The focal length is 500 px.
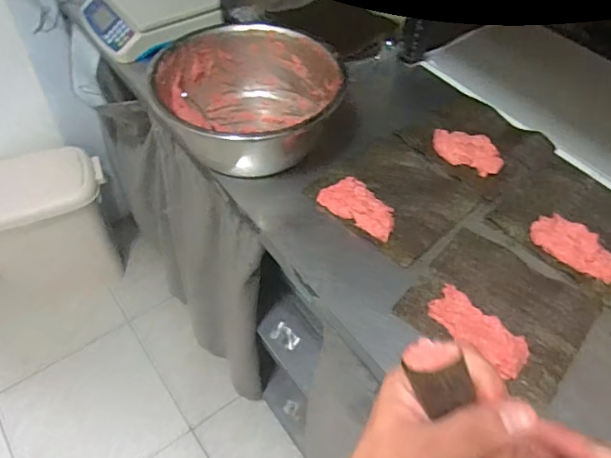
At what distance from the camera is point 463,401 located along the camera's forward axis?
263 millimetres

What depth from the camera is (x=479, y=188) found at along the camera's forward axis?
76.2 cm

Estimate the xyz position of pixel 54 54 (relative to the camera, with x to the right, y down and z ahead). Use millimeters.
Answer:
(-608, -423, 1216)

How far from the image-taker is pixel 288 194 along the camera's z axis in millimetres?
759

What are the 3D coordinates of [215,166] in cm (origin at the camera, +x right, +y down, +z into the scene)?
(-13.7, -9.6, 76.4)

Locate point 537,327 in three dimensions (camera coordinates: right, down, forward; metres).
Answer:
(0.283, 0.121, 0.613)

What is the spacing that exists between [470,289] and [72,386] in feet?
3.907

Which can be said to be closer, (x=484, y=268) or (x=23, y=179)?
(x=484, y=268)

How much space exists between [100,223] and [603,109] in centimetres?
128.0

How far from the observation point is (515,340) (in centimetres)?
59.0

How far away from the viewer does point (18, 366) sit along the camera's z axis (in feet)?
4.610

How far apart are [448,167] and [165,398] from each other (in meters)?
1.012

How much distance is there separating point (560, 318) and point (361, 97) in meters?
0.527

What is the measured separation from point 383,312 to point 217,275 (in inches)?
18.63

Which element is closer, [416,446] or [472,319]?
[416,446]

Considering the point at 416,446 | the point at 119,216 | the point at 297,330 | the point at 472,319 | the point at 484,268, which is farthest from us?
the point at 119,216

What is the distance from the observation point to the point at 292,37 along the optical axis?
828 mm

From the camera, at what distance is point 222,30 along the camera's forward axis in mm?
829

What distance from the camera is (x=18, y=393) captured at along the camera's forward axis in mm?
1366

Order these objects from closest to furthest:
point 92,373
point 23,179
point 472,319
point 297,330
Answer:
1. point 472,319
2. point 297,330
3. point 23,179
4. point 92,373

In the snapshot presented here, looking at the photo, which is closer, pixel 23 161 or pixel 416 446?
pixel 416 446

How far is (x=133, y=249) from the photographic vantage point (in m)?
1.659

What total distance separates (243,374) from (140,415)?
410 mm
